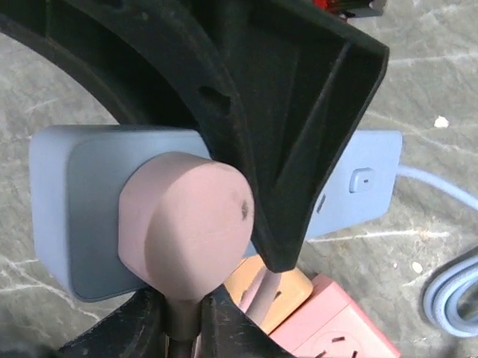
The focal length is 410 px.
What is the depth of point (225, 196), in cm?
10.8
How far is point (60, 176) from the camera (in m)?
0.094
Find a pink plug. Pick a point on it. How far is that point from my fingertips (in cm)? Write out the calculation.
Where the fingertips would meet: at (189, 278), depth ~ 14.9 cm
Pink plug: at (185, 217), depth ~ 10.2 cm
Forward = object depth - fingertip depth = 10.2 - 14.9 = -4.7 cm
Right of the fingertips ~ 0.1 cm
Down from the fingertips ~ -2.1 cm
Distance = sqrt(forward**2 + right**2 + down**2) = sqrt((-4.7)**2 + 0.1**2 + (-2.1)**2) = 5.1 cm
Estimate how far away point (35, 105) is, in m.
0.329
